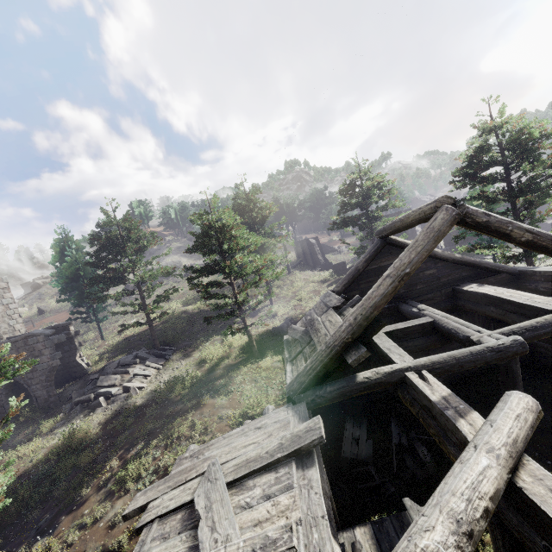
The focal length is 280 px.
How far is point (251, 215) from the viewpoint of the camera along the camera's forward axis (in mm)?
26047

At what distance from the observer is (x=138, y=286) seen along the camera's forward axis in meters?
20.7

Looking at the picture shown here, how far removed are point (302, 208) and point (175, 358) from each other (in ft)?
201

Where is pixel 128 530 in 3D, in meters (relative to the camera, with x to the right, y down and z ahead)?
(-4.52, 7.81, 8.48)

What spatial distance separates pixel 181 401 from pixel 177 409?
21.6 inches

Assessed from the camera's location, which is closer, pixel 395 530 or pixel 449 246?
pixel 395 530

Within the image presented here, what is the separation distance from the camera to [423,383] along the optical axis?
509 cm

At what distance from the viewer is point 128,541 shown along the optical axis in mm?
8125

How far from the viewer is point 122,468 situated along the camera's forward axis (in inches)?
416

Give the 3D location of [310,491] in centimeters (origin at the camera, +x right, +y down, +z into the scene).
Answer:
(45, 282, 362)

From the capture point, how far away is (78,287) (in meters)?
24.8

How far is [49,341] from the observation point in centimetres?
1698

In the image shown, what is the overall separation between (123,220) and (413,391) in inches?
825

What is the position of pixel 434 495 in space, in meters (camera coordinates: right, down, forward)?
(1.58, 2.19, 2.75)

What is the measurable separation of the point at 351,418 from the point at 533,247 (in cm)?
780

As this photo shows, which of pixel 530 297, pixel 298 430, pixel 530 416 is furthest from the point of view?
pixel 530 297

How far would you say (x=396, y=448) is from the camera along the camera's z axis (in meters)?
8.83

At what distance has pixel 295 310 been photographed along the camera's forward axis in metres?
23.8

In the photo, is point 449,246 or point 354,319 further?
point 449,246

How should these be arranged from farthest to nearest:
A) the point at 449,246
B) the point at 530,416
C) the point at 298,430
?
1. the point at 449,246
2. the point at 298,430
3. the point at 530,416

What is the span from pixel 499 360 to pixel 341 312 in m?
3.49

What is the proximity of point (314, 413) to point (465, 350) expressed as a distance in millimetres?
6952

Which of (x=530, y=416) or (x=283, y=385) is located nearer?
(x=530, y=416)
